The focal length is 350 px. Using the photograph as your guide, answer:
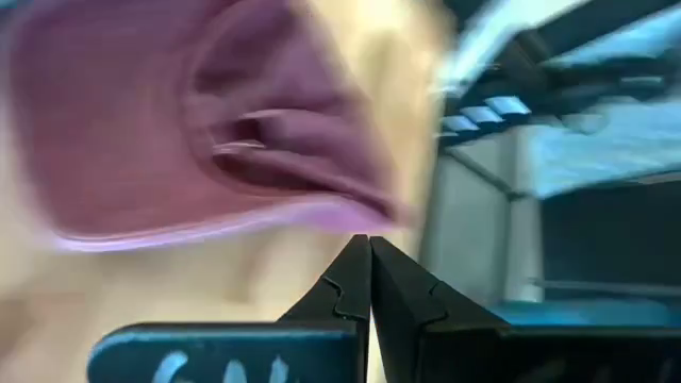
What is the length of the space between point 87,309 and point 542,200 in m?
2.50

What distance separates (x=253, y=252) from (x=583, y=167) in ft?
7.78

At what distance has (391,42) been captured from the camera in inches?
14.39

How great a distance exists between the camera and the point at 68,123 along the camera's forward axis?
18.0cm

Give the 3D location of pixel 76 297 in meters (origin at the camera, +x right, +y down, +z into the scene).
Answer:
(-0.142, 0.054, 0.181)

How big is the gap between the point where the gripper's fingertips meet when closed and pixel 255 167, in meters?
0.11

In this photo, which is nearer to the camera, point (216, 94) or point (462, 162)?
point (216, 94)

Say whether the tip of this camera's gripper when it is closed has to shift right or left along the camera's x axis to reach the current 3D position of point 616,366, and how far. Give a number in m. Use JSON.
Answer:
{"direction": "right", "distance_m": 0.019}

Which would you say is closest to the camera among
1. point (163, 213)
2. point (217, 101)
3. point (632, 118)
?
point (163, 213)

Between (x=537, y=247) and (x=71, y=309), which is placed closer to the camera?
(x=71, y=309)

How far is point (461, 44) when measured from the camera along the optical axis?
0.40 m

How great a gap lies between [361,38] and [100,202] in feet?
0.88

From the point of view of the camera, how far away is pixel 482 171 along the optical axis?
2.07 metres

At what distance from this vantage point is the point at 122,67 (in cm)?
19.2

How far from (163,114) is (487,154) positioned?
7.187 feet

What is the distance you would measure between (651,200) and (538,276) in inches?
28.28

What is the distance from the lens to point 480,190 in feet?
6.63

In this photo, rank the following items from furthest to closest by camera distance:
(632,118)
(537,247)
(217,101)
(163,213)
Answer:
(537,247) → (632,118) → (217,101) → (163,213)

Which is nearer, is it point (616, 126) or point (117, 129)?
point (117, 129)

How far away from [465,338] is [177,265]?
20.6 centimetres

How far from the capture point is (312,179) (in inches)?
7.42

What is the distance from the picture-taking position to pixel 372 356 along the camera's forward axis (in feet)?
0.94

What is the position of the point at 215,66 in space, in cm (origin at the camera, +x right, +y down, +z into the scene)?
(-8.0, -8.0, 21.4)

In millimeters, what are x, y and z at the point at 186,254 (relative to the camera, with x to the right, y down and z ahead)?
(-98, 38, 216)

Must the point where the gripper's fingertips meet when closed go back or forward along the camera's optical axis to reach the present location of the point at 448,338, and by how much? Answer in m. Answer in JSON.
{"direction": "back", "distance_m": 0.059}

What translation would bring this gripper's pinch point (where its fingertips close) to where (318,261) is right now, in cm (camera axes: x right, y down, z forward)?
(-2.9, 3.3, 16.2)

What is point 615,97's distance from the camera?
0.49 m
